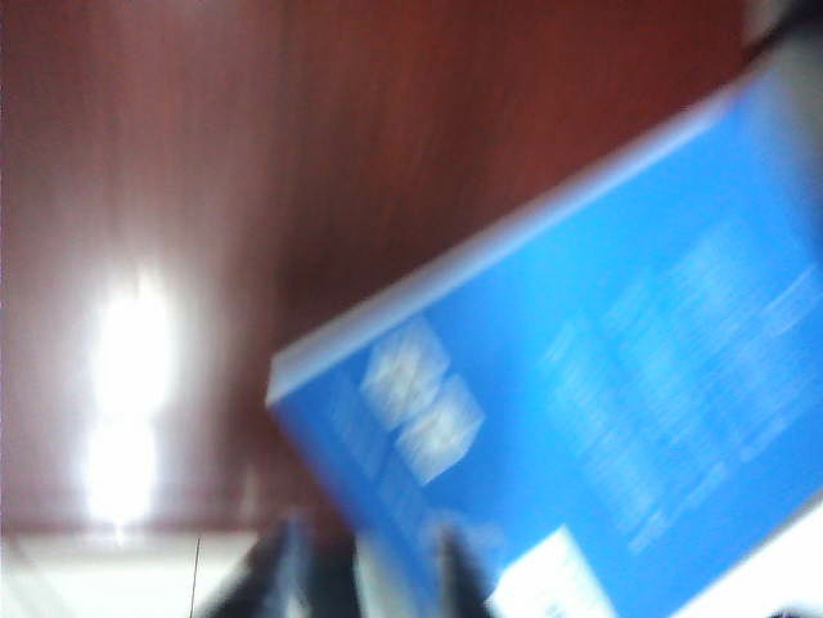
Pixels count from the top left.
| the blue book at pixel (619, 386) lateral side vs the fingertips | Right. |
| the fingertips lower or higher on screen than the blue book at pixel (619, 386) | Lower. |
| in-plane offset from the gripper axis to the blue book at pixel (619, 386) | Right by 84mm; down by 56mm. |
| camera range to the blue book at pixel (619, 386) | 226mm. |
